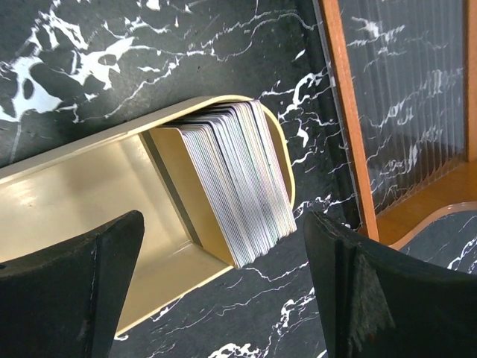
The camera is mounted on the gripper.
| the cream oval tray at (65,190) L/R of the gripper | left |
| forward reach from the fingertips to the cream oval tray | 0.024 m |
